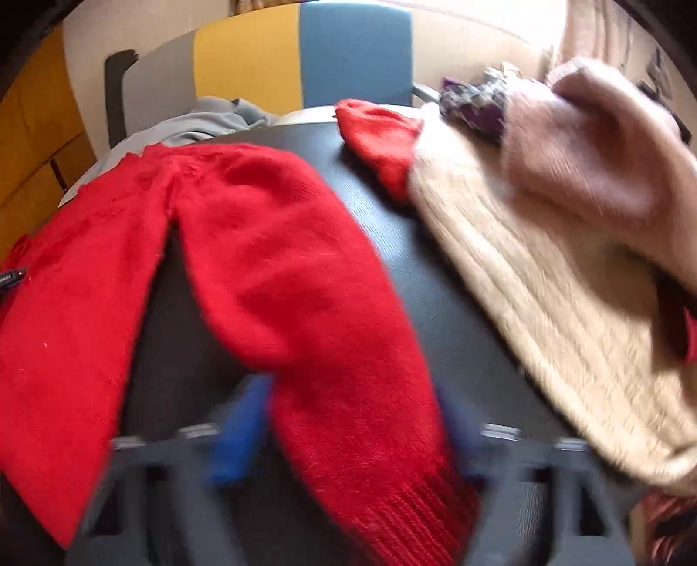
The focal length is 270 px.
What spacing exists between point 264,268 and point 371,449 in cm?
8.9

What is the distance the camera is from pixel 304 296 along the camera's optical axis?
105 millimetres

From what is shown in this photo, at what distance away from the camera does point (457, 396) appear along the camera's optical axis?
0.278 feet

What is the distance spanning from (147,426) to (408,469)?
4.63 inches

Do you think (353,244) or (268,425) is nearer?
(268,425)

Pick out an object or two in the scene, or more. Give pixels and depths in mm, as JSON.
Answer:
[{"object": "sleeve", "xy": [331, 348], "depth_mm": 94}]

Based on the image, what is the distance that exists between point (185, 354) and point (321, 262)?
0.271 feet

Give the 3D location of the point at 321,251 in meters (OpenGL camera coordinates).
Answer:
(-0.012, 0.023, -0.118)

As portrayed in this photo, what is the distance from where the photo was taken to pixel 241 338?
0.329 feet

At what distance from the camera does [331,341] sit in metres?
0.095

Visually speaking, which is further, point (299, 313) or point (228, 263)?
point (228, 263)

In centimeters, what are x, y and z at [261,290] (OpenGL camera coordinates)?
(-3.7, 0.6, -11.1)

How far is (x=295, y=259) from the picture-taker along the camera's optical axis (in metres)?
0.117

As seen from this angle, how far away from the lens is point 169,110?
62.8cm

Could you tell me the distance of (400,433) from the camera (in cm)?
8.1

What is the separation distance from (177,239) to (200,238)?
49 mm

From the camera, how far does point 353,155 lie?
23.0cm
